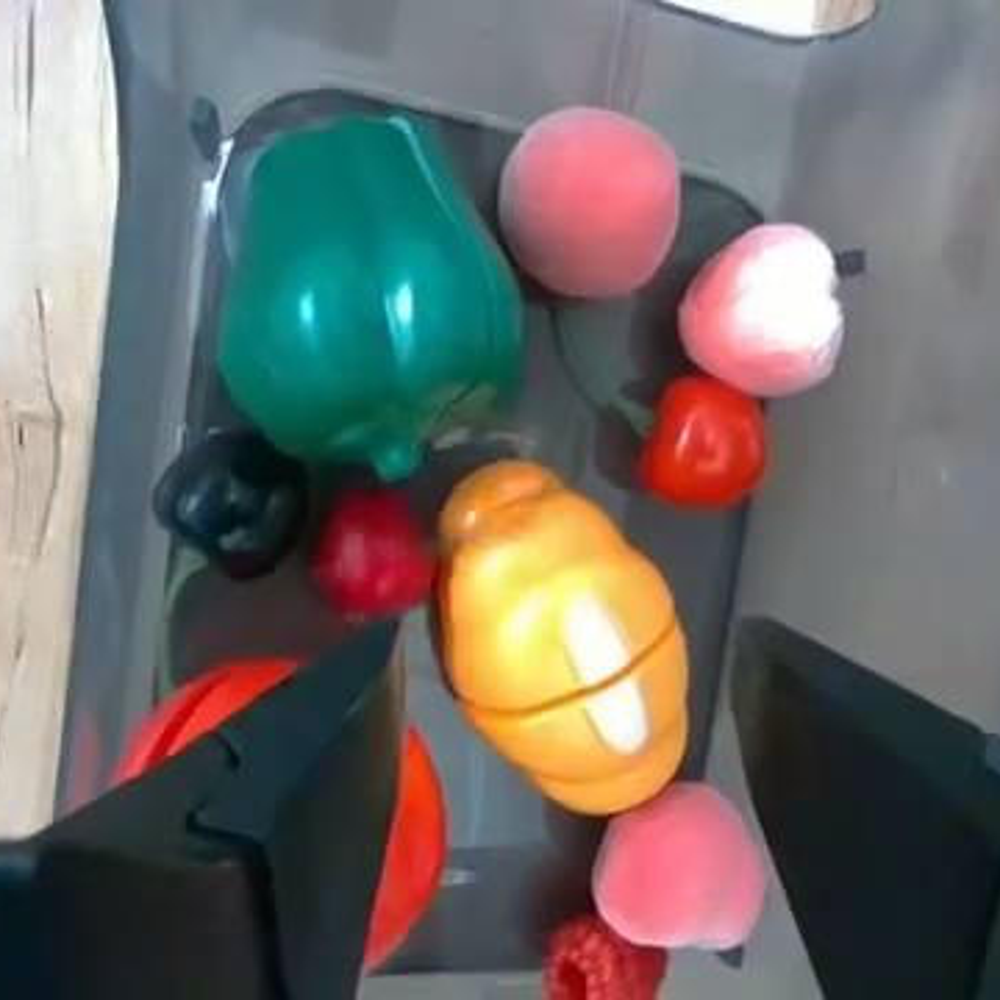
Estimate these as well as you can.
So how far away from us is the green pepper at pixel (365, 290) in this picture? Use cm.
13.1 cm
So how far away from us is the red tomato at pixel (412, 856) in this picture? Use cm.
14.4 cm
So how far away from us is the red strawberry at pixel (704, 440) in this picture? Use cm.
17.4 cm
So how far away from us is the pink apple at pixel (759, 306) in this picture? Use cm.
16.5 cm
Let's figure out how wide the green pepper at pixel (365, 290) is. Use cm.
4.5 cm
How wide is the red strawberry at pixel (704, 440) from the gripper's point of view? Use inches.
1.0 in
